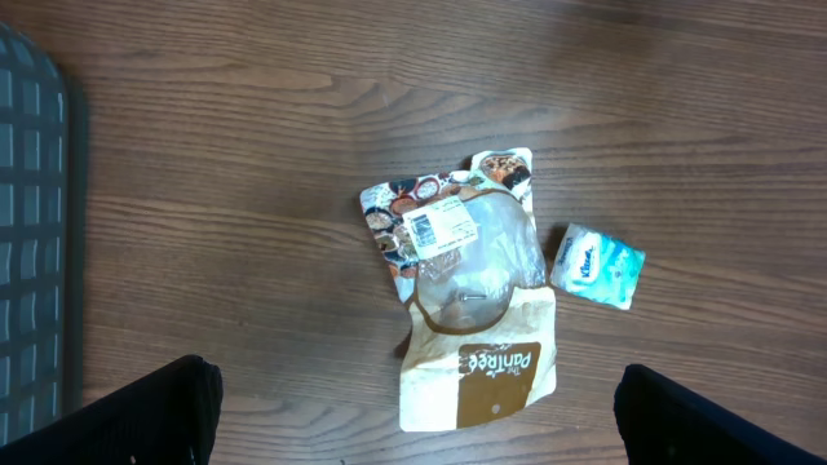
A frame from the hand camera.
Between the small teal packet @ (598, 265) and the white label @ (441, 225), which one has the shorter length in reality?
The white label.
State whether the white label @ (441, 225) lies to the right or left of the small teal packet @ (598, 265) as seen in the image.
Left.
